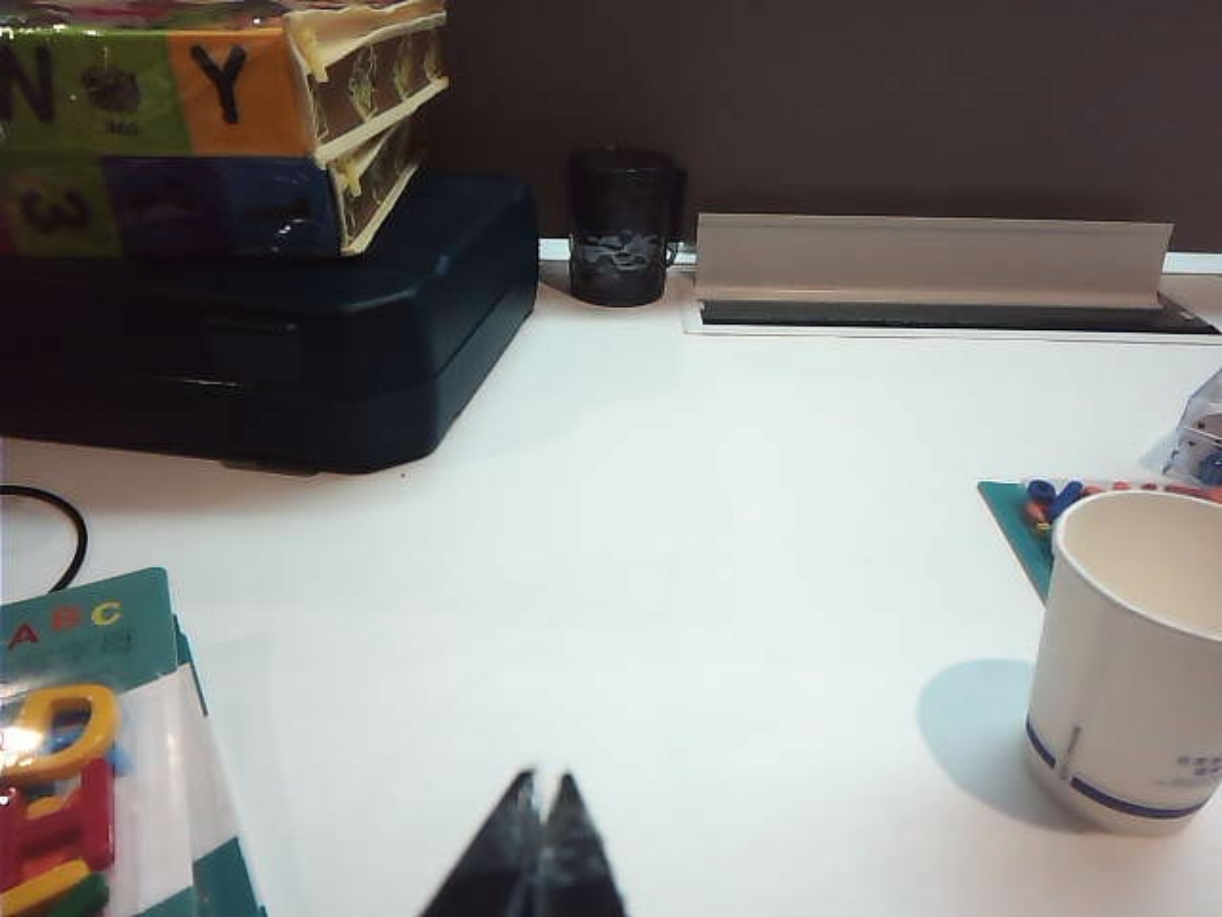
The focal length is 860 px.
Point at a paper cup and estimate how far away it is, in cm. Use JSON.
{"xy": [1127, 692], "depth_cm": 23.7}
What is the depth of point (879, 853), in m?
0.258
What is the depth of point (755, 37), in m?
0.629
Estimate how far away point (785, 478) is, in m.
0.441
